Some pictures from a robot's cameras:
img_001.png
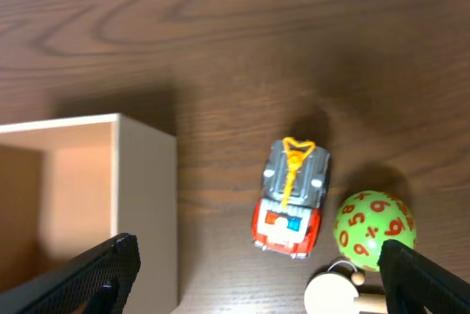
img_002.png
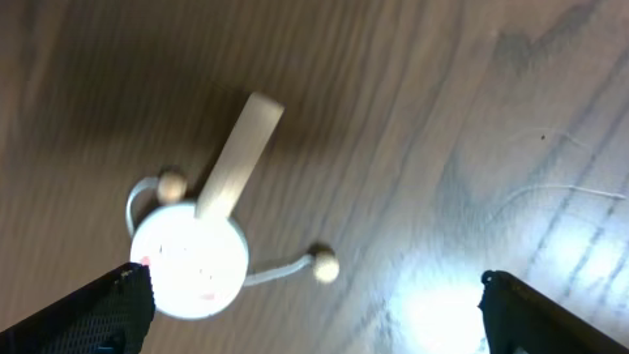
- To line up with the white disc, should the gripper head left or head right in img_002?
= left
